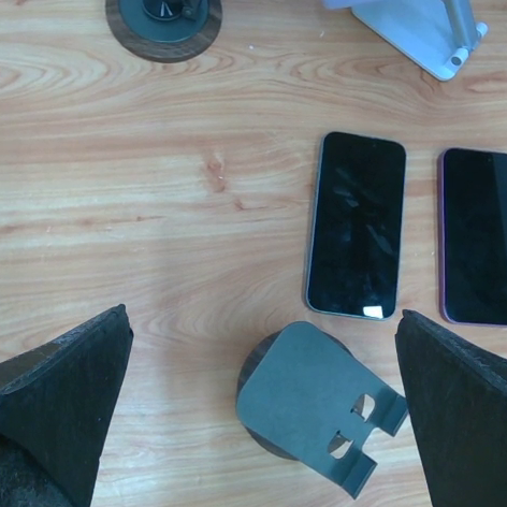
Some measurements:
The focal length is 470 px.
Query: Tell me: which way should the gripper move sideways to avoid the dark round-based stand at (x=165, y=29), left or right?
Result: right
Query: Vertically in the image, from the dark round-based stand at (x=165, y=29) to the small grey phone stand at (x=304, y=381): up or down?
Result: down
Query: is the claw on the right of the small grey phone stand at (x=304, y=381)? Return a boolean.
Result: False
